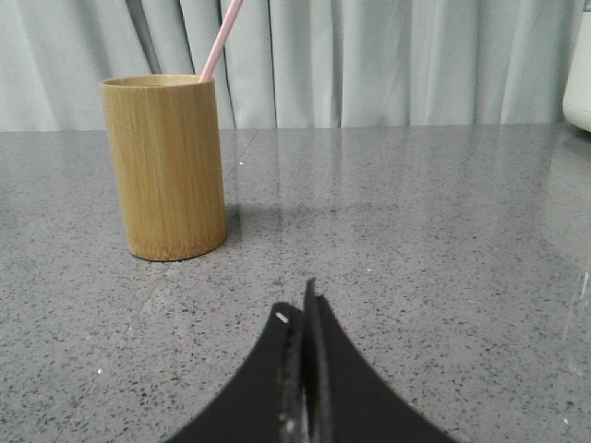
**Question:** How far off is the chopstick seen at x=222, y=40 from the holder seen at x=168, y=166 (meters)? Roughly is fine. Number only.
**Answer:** 0.10

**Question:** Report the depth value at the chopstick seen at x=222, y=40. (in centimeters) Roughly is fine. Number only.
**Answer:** 33

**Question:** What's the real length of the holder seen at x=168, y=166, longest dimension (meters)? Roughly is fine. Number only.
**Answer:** 0.15

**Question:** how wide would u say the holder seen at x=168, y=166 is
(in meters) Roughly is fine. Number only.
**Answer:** 0.08

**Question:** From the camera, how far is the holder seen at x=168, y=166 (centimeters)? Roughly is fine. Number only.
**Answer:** 32

